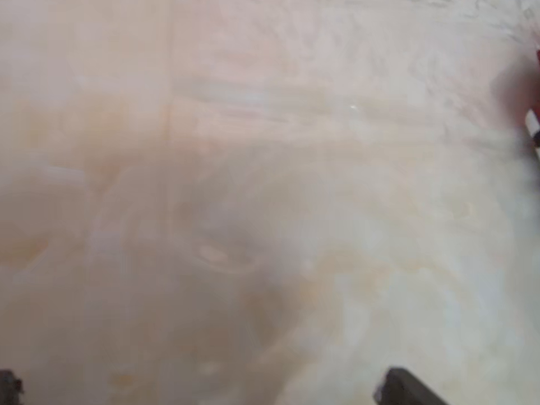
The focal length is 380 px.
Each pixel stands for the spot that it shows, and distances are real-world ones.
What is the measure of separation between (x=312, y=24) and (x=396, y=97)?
0.05 m

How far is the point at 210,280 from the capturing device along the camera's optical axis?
0.12m

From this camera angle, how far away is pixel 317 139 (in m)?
0.16

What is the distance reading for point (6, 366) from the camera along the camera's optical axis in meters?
0.09

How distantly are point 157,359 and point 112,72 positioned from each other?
0.307ft

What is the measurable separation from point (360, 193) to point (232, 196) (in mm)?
54

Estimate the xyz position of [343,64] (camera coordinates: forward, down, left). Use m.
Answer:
(0.178, -0.059, -0.032)

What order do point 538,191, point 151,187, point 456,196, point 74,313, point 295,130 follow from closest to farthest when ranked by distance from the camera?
1. point 74,313
2. point 151,187
3. point 295,130
4. point 456,196
5. point 538,191

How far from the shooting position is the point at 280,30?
16.9 centimetres

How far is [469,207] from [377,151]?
4.6cm

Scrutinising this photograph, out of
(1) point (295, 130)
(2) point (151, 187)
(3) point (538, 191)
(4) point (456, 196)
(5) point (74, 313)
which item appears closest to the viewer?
(5) point (74, 313)

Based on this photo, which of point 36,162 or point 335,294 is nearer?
point 36,162

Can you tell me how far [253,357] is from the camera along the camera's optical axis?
12.3 cm

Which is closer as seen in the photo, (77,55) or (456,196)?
(77,55)

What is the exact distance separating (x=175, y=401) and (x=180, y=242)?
0.143ft

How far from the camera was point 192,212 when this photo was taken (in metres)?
0.13

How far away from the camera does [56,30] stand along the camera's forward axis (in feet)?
0.41

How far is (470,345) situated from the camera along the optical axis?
0.16 metres

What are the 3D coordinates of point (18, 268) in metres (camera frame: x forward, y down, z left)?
(0.099, 0.018, 0.073)

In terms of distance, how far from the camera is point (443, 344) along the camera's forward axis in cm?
15.5

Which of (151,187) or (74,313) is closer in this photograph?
(74,313)

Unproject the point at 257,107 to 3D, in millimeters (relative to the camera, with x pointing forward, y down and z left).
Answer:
(151, -36, 6)

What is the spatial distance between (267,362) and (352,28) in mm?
146
